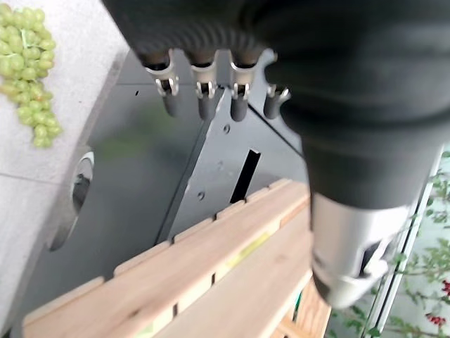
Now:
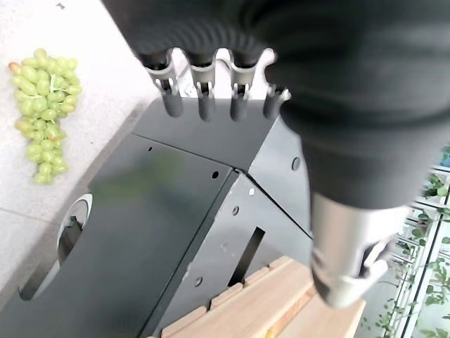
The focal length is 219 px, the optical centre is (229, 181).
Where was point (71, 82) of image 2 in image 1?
[43, 36]
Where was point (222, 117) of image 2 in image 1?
hidden
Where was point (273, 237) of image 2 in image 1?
[270, 158]
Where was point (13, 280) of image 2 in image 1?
[40, 240]
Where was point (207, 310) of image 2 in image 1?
[213, 220]
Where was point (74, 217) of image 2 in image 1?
[81, 174]
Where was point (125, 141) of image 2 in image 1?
[111, 93]
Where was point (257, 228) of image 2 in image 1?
[251, 151]
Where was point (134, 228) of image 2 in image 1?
[136, 166]
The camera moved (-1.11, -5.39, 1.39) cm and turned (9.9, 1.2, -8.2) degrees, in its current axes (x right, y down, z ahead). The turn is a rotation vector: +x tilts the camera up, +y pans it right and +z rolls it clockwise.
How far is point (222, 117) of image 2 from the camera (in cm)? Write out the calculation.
Match in image 1: hidden, so can't triangulate
Estimated depth ≈ 35.1 cm
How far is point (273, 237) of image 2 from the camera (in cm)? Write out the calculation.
Match in image 1: (270, 158)
Lens distortion: small
With the camera's turn undone = (270, 158) rotated by (-9.9, -1.2, 8.2) degrees = (265, 202)
Parallax in y = 202 − 237 = -35 px
Pixels from centre = 202 − 181 = 21 px
Depth = (focal length × move down − pixels from centre × move ahead) / parallax = (219 × (-5.39) − 21 × 1.39) / (-35) = (-1180.41 − 29.19) / (-35) = -1209.6 / (-35) = 34.6 cm
